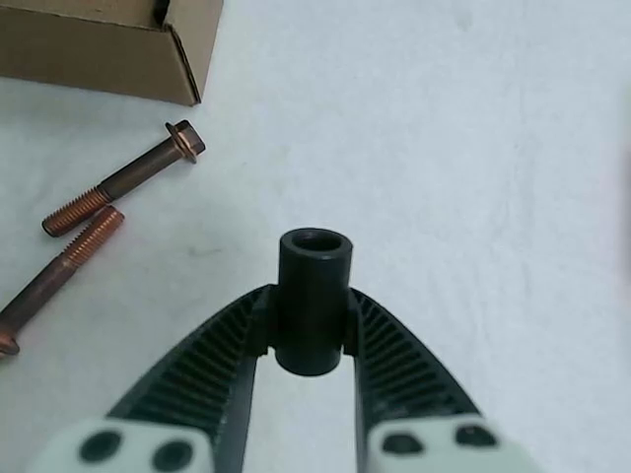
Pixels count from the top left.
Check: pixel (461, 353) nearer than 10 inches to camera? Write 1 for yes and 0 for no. 1
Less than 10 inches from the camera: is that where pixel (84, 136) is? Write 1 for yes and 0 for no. 1
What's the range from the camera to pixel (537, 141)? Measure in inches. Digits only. 8.6
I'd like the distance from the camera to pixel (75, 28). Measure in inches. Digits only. 6.5
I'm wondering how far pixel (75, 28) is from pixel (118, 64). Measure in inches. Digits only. 0.9
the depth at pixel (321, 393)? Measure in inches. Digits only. 7.3
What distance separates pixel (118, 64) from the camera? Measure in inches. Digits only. 7.3
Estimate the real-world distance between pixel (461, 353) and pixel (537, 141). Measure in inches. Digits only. 4.4
